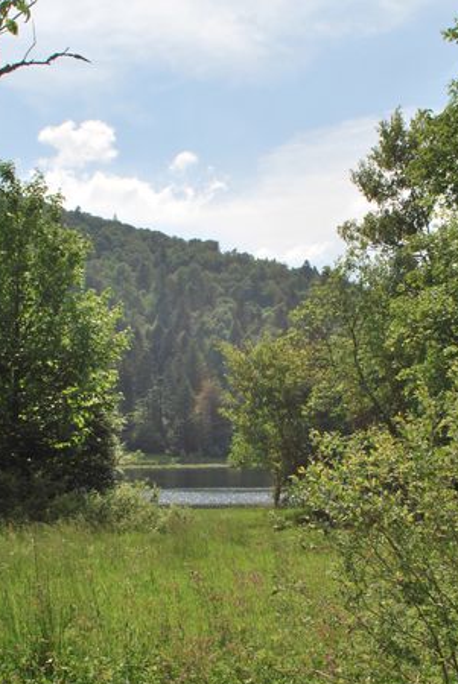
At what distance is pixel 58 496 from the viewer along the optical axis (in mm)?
19927

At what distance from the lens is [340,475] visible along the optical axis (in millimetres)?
4965

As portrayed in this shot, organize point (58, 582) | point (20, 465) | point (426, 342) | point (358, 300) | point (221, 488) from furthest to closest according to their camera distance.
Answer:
point (221, 488), point (358, 300), point (20, 465), point (426, 342), point (58, 582)

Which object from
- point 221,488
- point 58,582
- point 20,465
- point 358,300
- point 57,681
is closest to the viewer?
point 57,681

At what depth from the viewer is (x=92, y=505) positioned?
18979 millimetres

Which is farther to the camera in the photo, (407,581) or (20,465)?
(20,465)

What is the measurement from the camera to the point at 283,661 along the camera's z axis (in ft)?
20.6

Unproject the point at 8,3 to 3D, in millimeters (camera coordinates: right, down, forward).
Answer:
(-889, -1370, 3067)

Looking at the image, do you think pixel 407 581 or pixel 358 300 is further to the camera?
pixel 358 300

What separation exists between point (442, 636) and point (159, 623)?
399cm

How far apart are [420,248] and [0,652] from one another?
1624 centimetres

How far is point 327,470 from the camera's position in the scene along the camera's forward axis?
4977 mm

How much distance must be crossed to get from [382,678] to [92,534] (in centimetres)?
1049

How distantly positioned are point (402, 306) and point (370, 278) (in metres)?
8.96

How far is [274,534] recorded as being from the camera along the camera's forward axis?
47.4ft

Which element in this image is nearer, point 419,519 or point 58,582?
point 419,519

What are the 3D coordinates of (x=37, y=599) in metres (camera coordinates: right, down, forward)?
(-2.11, 2.85, 7.89)

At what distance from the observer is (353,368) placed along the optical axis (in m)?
27.3

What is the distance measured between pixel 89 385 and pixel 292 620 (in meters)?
18.2

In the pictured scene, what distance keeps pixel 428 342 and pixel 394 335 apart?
1429mm

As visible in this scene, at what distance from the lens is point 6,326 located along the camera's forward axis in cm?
2257

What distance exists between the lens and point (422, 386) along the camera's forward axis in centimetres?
494

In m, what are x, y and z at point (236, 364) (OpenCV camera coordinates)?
(0.44, 1.23, 38.60)
